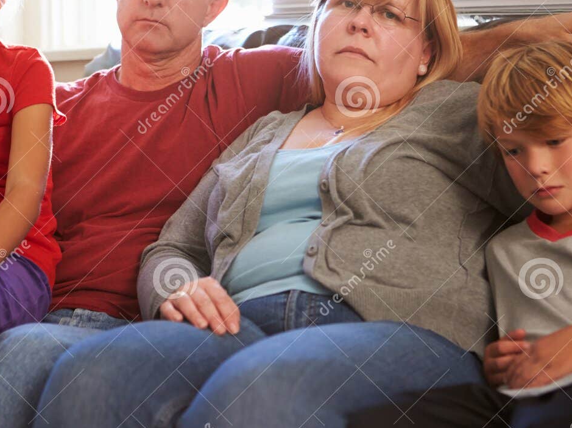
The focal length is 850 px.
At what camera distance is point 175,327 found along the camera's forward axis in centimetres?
123

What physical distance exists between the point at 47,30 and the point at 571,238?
6.87 feet

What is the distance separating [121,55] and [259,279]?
2.33 feet

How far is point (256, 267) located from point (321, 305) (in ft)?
0.47

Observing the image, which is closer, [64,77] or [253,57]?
[253,57]

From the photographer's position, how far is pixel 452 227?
132 centimetres

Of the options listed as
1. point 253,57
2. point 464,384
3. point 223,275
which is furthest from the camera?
point 253,57

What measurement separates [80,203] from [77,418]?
0.62 metres

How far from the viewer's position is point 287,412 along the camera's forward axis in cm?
103

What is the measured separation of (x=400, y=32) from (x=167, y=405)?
731mm

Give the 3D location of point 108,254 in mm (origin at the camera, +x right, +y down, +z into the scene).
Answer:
(-323, 73, 1538)

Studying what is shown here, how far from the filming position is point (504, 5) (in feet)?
6.95

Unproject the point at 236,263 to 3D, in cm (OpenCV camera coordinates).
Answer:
(-8, 8, 138)

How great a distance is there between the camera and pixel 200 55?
1741mm

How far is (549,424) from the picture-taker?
101 centimetres

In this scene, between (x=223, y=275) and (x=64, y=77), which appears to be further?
(x=64, y=77)

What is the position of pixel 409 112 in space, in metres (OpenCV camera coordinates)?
(0.20, -0.17, 1.42)

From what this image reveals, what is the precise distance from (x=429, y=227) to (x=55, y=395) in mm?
600

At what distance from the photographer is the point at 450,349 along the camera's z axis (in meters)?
1.19

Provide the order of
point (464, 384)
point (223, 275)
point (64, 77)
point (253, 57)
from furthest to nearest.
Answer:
point (64, 77)
point (253, 57)
point (223, 275)
point (464, 384)

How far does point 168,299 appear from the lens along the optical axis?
4.35 feet

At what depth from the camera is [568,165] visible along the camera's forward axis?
46.7 inches

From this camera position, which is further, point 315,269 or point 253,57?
point 253,57
